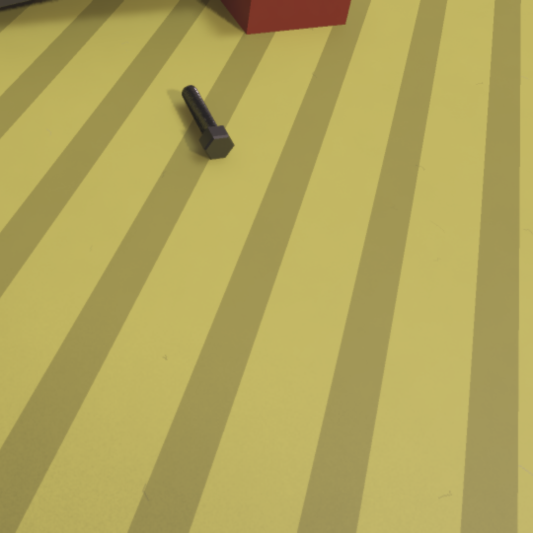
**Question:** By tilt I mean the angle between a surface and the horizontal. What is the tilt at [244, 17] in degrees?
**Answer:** 89 deg.

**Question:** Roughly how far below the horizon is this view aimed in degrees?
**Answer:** 45 deg.

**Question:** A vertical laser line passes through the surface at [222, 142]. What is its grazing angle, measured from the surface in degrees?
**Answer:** 2 deg.

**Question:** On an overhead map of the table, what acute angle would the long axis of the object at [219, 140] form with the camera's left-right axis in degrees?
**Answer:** 69 deg.

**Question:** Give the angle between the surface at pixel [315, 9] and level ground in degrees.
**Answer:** 90 deg.

